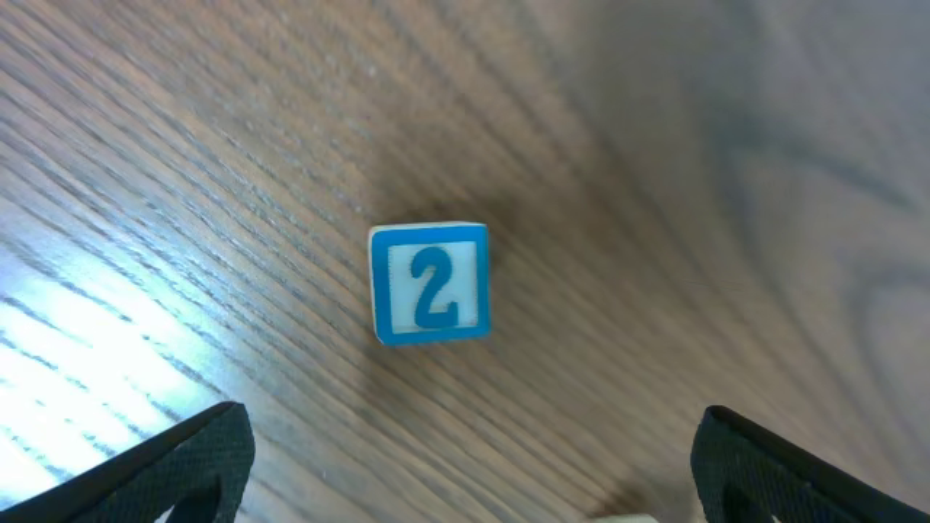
Gripper pointing at the block located at (427, 256) with under 2 in of offset from its axis? Answer yes or no.
Yes.
Determine if the end effector, advanced 1 in along its pointing direction, would still be short of the block located at (427, 256). Answer yes or no.
Yes.
